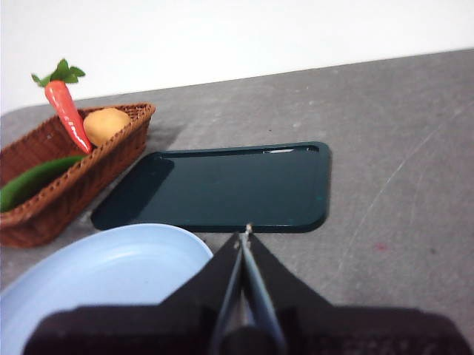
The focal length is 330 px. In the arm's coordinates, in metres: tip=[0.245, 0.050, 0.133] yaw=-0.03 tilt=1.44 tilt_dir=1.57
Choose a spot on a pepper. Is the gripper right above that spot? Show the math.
Pepper: pixel (34, 183)
Where the gripper would land: below the picture
Gap right in the picture ≈ -0.288 m
Gap up in the picture ≈ 0.270 m
Picture right, in the arm's axes = (cos(yaw), sin(yaw)) = (cos(-0.03), sin(-0.03)) = (1.000, -0.030)
Picture up, in the arm's axes = (-sin(yaw), cos(yaw)) = (0.030, 1.000)
Move = gap right × picture right + gap up × picture up = -0.288 × (1.000, -0.030) + 0.270 × (0.030, 1.000) = (-0.280, 0.279) m
Goal = tip + move = (0.245, 0.050) + (-0.280, 0.279) = (-0.035, 0.329) m
Distance to move = √((-0.280)² + 0.279²) = 0.395 m
Lined up (within 0.02 m)? 0.395 ≥ 0.02, so no
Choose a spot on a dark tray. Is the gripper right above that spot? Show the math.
Dark tray: pixel (222, 188)
Where the gripper would land: below the picture
Gap right in the picture ≈ -0.043 m
Gap up in the picture ≈ 0.229 m
Picture right, in the arm's axes = (cos(yaw), sin(yaw)) = (cos(-0.03), sin(-0.03)) = (1.000, -0.030)
Picture up, in the arm's axes = (-sin(yaw), cos(yaw)) = (0.030, 1.000)
Move = gap right × picture right + gap up × picture up = -0.043 × (1.000, -0.030) + 0.229 × (0.030, 1.000) = (-0.036, 0.230) m
Goal = tip + move = (0.245, 0.050) + (-0.036, 0.230) = (0.209, 0.280) m
Distance to move = √((-0.036)² + 0.230²) = 0.233 m
Lined up (within 0.02 m)? 0.233 ≥ 0.02, so no
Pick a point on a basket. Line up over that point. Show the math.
Basket: pixel (74, 173)
Where the gripper would land: below the picture
Gap right in the picture ≈ -0.196 m
Gap up in the picture ≈ 0.216 m
Picture right, in the arm's axes = (cos(yaw), sin(yaw)) = (cos(-0.03), sin(-0.03)) = (1.000, -0.030)
Picture up, in the arm's axes = (-sin(yaw), cos(yaw)) = (0.030, 1.000)
Move = gap right × picture right + gap up × picture up = -0.196 × (1.000, -0.030) + 0.216 × (0.030, 1.000) = (-0.190, 0.222) m
Goal = tip + move = (0.245, 0.050) + (-0.190, 0.222) = (0.055, 0.272) m
Distance to move = √((-0.190)² + 0.222²) = 0.292 m
Lined up before moving (within 0.02 m)? 0.292 ≥ 0.02, so no
